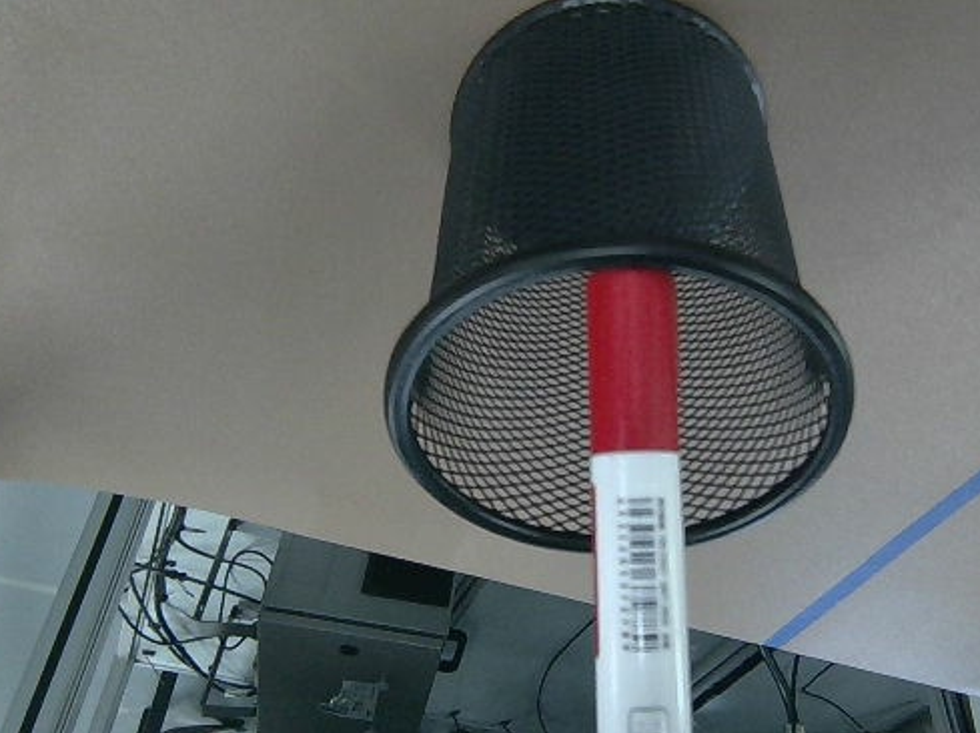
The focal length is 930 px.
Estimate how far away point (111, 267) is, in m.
0.289
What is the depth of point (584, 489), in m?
0.251
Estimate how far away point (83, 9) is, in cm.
22.7
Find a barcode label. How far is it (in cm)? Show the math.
Location: (642, 515)
Opposite edges: (641, 497), (644, 651)
Size in pixels = sqrt((644 - 641)^2 + (651 - 497)^2) = 154 px
Actual size: about 2.3 cm
Depth = focal length * actual size / size in pixels = 930 * 2.3 / 154 = 13.9 cm
